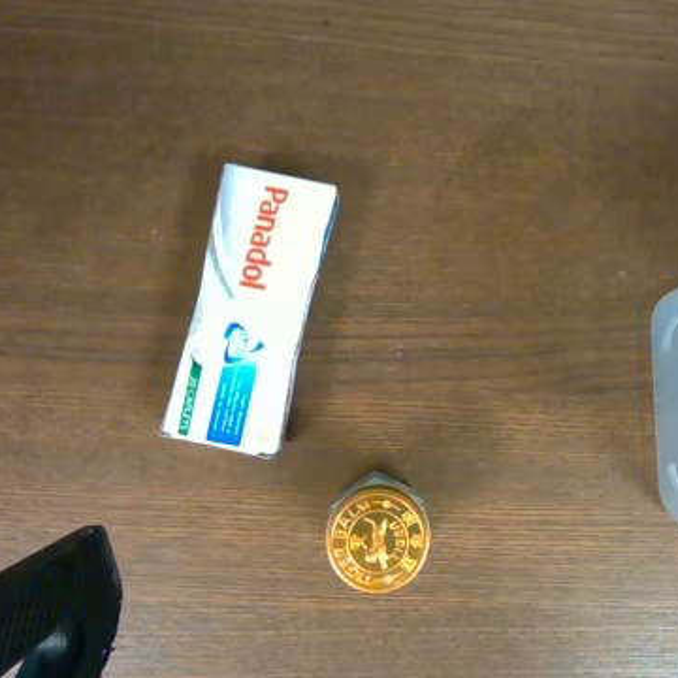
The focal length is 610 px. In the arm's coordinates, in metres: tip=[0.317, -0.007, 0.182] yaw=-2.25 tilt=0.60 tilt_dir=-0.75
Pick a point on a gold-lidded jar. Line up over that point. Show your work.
Gold-lidded jar: pixel (377, 526)
Spot straight below the gripper: (397, 471)
Offset right in the image: about -0.007 m
Offset up in the image: about -0.016 m
Image right, in the arm's axes = (cos(yaw), sin(yaw)) = (cos(-2.25), sin(-2.25)) = (-0.628, -0.778)
Image up, in the arm's axes = (-sin(yaw), cos(yaw)) = (0.778, -0.628)
Move = offset right * image right + offset up * image up = -0.007 * (-0.628, -0.778) + (-0.016) * (0.778, -0.628) = (-0.008, 0.015) m
New position = tip + move = (0.317, -0.007) + (-0.008, 0.015) = (0.309, 0.008) m
Distance to move = sqrt((-0.008)^2 + 0.015^2) = 0.017 m
Lined up to begin with (within 0.02 m)? 0.017 < 0.02, so yes
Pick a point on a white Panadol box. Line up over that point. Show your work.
White Panadol box: pixel (274, 217)
Spot straight below the gripper: (397, 471)
Offset right in the image: about -0.055 m
Offset up in the image: about 0.111 m
Image right, in the arm's axes = (cos(yaw), sin(yaw)) = (cos(-2.25), sin(-2.25)) = (-0.628, -0.778)
Image up, in the arm's axes = (-sin(yaw), cos(yaw)) = (0.778, -0.628)
Move = offset right * image right + offset up * image up = -0.055 * (-0.628, -0.778) + 0.111 * (0.778, -0.628) = (0.121, -0.027) m
New position = tip + move = (0.317, -0.007) + (0.121, -0.027) = (0.438, -0.034) m
Distance to move = sqrt(0.121^2 + (-0.027)^2) = 0.124 m
Lined up to begin with (within 0.02 m)? 0.124 >= 0.02, so no
